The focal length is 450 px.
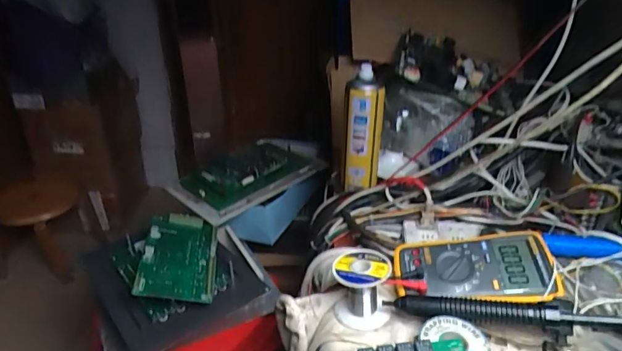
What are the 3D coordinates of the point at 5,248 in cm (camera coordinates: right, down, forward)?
(-99.1, 23.7, 146.0)

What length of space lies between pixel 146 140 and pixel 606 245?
1.648 m

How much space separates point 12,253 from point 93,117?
0.514 meters

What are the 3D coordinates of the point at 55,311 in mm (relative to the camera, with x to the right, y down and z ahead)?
(-833, 442, 1467)

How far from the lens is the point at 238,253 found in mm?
817

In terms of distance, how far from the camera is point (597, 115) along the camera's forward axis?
66.4 cm

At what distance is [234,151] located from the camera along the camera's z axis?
1.041m

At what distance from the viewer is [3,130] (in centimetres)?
136.9

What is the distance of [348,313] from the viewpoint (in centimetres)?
52.2

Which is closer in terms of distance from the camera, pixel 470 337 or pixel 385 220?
pixel 470 337

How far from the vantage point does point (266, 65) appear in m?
1.424

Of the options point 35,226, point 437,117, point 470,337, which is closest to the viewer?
point 470,337

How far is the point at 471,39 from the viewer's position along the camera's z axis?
1199mm

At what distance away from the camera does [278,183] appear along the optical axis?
943mm

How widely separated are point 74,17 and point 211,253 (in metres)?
1.006

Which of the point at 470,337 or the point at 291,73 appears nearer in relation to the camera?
the point at 470,337

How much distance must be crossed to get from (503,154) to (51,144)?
1388mm

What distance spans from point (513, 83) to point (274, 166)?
0.491m

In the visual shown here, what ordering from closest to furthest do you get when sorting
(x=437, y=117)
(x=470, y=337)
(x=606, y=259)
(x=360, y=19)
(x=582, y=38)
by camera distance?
(x=470, y=337), (x=606, y=259), (x=582, y=38), (x=437, y=117), (x=360, y=19)

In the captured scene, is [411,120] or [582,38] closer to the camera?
[582,38]

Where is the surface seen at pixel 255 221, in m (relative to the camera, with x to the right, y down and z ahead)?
(-0.111, 0.091, 0.893)

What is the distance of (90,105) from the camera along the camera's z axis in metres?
1.446

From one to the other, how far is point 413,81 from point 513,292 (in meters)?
0.426
